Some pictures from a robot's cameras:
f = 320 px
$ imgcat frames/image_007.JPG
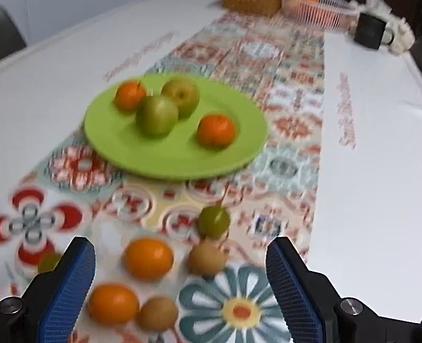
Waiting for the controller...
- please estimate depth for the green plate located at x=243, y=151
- 0.345 m
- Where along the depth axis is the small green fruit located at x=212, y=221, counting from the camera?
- 0.266 m
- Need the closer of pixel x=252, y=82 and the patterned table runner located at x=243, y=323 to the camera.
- the patterned table runner located at x=243, y=323
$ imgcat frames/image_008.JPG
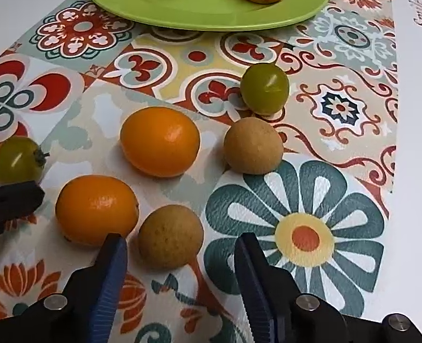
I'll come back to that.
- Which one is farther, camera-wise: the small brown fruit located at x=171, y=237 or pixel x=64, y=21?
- pixel x=64, y=21
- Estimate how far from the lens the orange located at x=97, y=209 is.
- 0.119 m
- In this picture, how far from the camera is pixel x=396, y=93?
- 0.203 m
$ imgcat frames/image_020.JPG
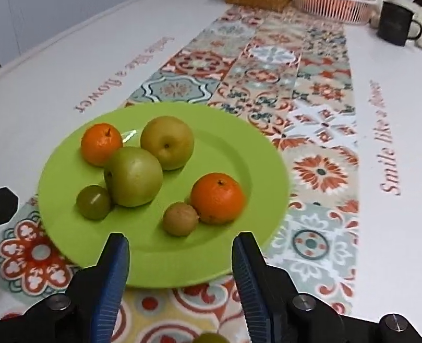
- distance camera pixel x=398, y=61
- 0.580 m
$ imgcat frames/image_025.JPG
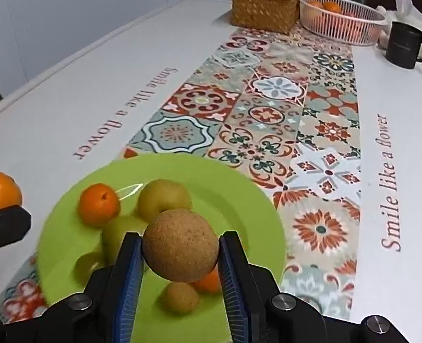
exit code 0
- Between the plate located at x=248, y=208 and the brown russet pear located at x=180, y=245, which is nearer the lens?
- the brown russet pear
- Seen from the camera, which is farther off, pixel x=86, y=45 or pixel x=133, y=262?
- pixel x=86, y=45
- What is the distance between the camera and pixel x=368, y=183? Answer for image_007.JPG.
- 0.360 m
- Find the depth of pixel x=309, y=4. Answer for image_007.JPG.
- 0.831 m
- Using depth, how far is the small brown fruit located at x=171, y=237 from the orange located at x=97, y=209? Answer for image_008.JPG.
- 0.031 m
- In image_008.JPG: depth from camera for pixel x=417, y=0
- 0.300 m
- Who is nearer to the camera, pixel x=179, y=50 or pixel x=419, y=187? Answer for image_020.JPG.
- pixel x=419, y=187
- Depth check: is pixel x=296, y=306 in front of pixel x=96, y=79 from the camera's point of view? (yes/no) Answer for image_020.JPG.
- yes
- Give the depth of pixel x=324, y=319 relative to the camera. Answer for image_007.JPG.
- 0.079 m
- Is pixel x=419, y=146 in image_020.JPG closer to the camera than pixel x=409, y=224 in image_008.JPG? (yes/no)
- no
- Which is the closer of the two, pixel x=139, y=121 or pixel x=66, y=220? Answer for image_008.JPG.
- pixel x=66, y=220
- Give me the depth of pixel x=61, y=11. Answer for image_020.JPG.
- 1.115 m
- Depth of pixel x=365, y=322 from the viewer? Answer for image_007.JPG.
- 0.074 m
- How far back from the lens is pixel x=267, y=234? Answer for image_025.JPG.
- 0.282 m
